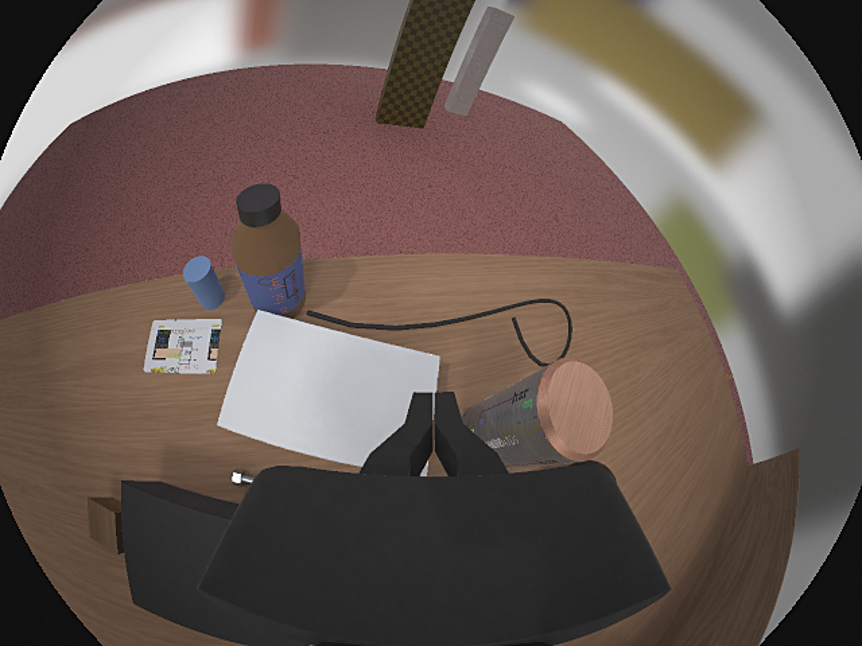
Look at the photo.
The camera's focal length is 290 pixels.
Operator: What's the approach-axis offset to the can @ [546, 417] from the fingertips? Reply in plain English.
Robot: The can @ [546, 417]: 0.009 m.
Operator: The box @ [322, 389] closer than 0.04 m to the fingertips? (Y/N)
Robot: N
Operator: What's the hand-relative offset to the box @ [202, 537]? Reply in plain English.
Robot: To get to the box @ [202, 537]: 0.140 m left, 0.079 m down and 0.057 m back.
Operator: Quick check: fingertips to the bottle, along the approach axis, how far? Reply in plain English.
Robot: About 0.066 m, forward only.
